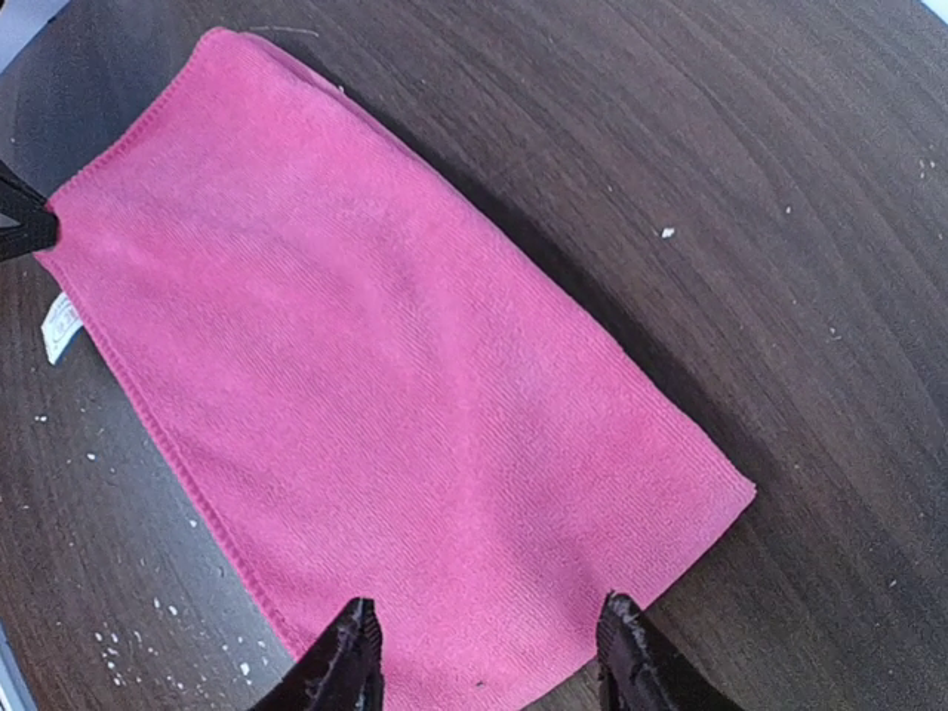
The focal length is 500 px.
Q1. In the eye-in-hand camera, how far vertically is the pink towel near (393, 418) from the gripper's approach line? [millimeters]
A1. up by 7 millimeters

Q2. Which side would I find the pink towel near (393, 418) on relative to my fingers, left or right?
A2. left

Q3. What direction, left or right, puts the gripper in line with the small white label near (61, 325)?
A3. left

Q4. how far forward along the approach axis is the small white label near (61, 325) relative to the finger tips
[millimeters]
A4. 110 millimeters

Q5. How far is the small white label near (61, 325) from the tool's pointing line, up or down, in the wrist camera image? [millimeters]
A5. up by 25 millimeters

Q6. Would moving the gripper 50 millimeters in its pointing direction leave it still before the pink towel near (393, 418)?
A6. yes

